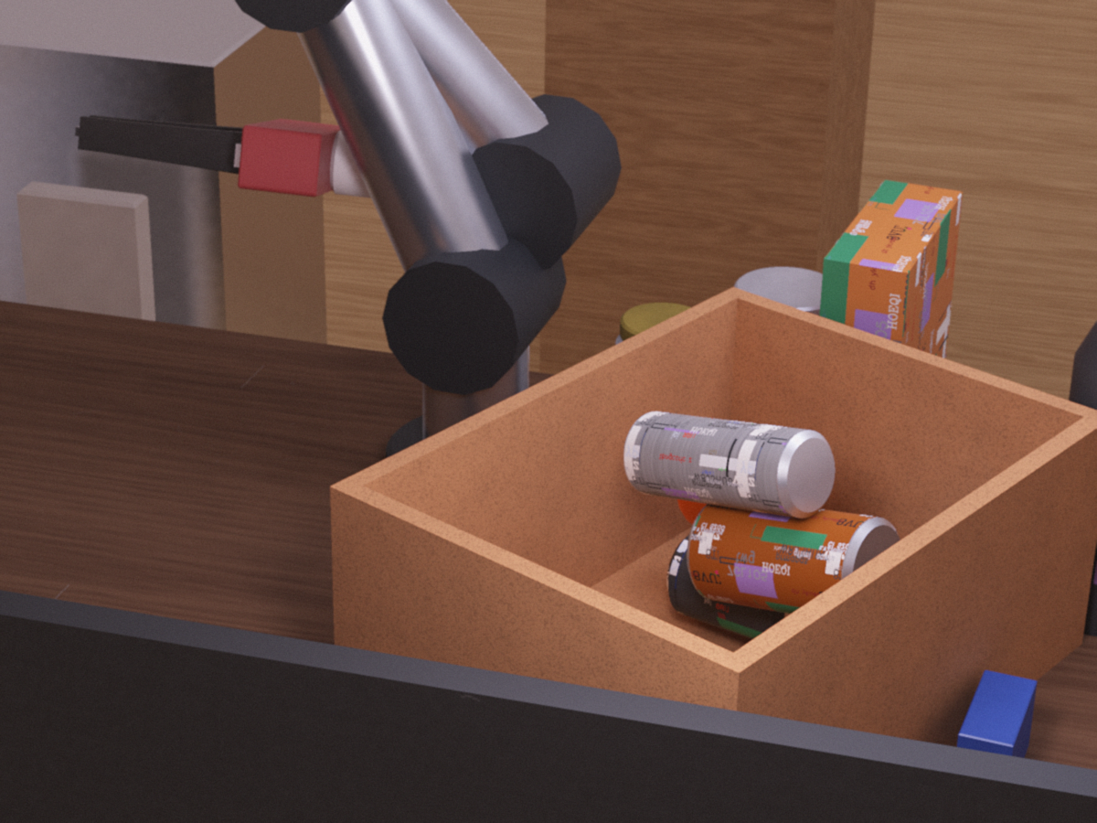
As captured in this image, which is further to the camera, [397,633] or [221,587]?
[221,587]

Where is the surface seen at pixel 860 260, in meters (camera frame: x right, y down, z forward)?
(0.215, -0.104, 1.616)

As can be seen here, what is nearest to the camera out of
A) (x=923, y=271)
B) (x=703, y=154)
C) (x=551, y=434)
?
(x=551, y=434)

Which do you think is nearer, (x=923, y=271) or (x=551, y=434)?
(x=551, y=434)

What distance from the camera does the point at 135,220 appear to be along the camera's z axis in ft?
8.761

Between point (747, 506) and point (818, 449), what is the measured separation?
0.183 feet

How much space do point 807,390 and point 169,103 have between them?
1.276m

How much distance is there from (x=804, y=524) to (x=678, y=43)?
6.982 feet

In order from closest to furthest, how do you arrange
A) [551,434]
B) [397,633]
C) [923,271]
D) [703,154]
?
1. [397,633]
2. [551,434]
3. [923,271]
4. [703,154]

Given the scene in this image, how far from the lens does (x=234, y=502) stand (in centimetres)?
172.1

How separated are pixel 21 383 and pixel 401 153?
0.456 metres

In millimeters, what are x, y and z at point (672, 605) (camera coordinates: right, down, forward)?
(84, 132, 1596)

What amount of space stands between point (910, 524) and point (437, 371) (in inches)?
13.61

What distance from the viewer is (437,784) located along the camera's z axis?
42.32 inches

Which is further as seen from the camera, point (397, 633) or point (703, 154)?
point (703, 154)

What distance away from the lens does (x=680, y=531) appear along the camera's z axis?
1.684 metres

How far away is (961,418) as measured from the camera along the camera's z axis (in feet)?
5.097

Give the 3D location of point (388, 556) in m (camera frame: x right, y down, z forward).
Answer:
(-0.093, 0.085, 1.376)

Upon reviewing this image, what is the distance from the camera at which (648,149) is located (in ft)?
11.610

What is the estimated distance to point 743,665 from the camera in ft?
4.016

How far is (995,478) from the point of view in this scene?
4.636 feet

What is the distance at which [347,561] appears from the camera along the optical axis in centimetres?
140.3

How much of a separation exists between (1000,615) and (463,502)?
0.340 metres
